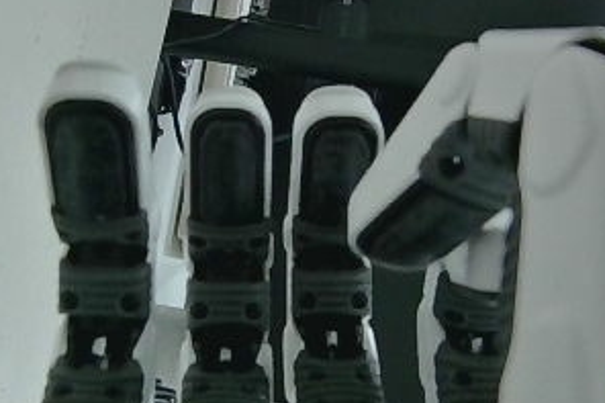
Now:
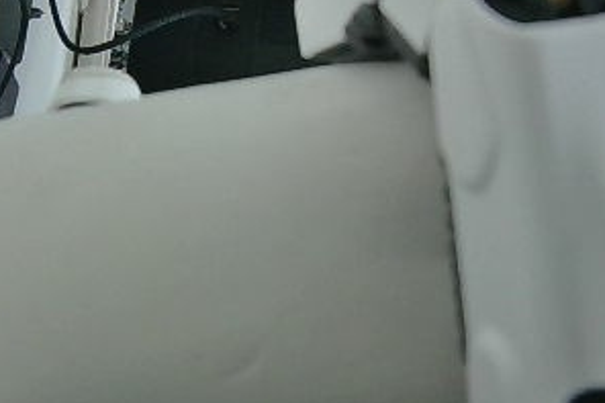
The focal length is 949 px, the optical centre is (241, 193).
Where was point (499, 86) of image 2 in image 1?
moved
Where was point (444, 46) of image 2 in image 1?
moved
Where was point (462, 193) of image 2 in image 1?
moved
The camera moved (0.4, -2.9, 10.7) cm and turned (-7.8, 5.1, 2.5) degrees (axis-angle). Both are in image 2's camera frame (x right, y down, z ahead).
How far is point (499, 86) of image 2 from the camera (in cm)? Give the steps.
Same point in image 1: it moved, so can't triangulate
Depth by eye ~ 7.5 cm
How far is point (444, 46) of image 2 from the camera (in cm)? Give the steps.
Same point in image 1: it moved, so can't triangulate
Depth by eye ~ 8.0 cm
